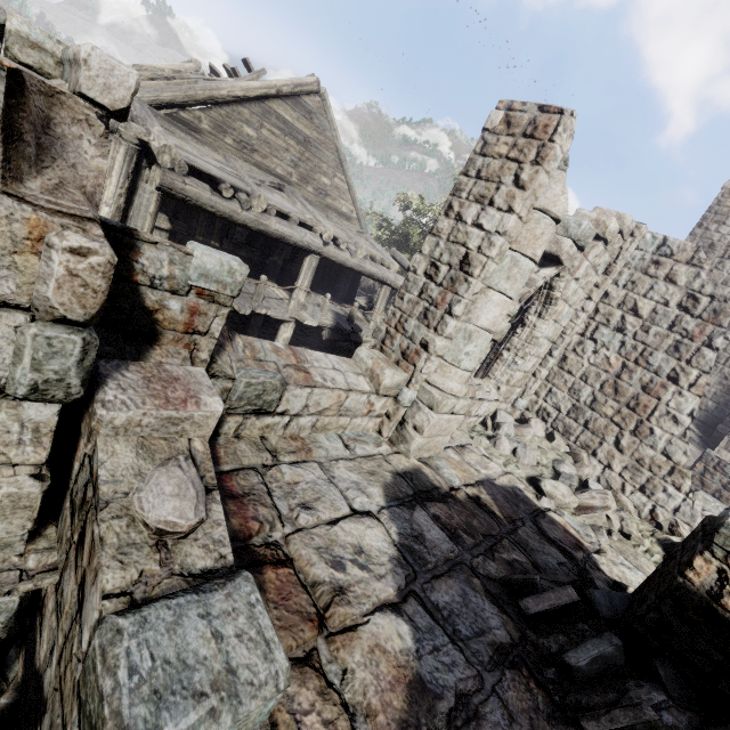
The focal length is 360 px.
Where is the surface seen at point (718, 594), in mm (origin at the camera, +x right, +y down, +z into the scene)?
(3238, 2108, 3348)

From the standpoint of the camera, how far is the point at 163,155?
23.7ft

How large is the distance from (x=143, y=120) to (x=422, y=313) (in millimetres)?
7325

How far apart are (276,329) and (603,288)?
35.1ft

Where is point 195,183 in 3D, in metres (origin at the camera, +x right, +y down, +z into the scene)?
(-3.68, -3.95, 7.92)

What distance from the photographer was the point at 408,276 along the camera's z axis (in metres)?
6.29

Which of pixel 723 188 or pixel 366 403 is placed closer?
pixel 366 403

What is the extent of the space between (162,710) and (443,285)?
5.47m

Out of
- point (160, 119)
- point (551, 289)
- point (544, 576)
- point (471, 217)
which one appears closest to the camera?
point (544, 576)

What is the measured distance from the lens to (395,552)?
13.1 ft

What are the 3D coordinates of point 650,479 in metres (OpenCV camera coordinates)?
(6.38, 2.56, 8.15)

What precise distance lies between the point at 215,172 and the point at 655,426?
11463 millimetres

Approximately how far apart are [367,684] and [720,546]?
11.1 feet

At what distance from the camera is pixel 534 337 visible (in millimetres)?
8680

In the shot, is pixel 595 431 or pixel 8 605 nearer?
pixel 8 605

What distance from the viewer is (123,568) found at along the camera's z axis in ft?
6.20

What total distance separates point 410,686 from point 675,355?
29.0 ft

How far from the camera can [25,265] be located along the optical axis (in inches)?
65.9

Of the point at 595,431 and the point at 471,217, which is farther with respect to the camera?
the point at 595,431

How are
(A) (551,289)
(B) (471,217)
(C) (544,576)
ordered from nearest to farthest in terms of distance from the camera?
1. (C) (544,576)
2. (B) (471,217)
3. (A) (551,289)

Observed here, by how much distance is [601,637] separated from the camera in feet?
12.0

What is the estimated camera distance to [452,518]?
5137 millimetres

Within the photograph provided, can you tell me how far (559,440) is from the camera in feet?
29.6
